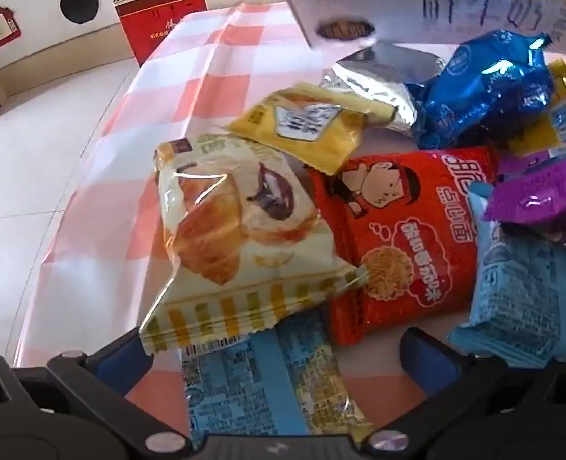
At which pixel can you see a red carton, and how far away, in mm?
(162,17), 583 mm

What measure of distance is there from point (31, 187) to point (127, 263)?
2.252 feet

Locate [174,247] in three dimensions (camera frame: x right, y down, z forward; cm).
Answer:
(-3.8, 0.6, 12.8)

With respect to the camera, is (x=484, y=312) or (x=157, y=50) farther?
(x=157, y=50)

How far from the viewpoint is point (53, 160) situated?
72.2 cm

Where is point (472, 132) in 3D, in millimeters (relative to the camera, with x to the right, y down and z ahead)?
(99, -52, 177)

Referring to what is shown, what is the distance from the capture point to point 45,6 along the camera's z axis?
2.593 ft

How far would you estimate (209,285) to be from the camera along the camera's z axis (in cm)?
12.0

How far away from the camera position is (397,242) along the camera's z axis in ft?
0.479

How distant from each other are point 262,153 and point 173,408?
114 mm

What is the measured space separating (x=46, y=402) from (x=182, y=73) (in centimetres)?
27.9

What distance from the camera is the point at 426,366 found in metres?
0.110

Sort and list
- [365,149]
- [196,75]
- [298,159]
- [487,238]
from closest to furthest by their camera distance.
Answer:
[487,238] → [298,159] → [365,149] → [196,75]

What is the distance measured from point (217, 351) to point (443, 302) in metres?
0.091

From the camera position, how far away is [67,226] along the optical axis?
20.8 centimetres

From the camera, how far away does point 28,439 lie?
0.162 feet

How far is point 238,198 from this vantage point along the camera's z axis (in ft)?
0.443

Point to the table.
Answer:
(200, 37)

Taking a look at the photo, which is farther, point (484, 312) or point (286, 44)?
point (286, 44)
